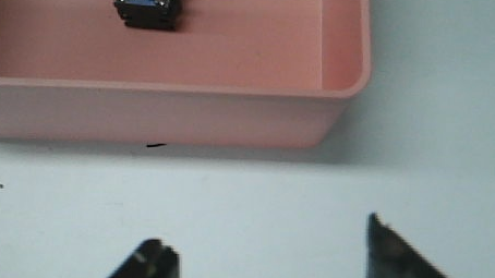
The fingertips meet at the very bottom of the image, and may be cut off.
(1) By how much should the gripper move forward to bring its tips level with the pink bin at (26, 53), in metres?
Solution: about 0.237 m
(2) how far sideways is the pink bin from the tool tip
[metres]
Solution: left: 0.152 m
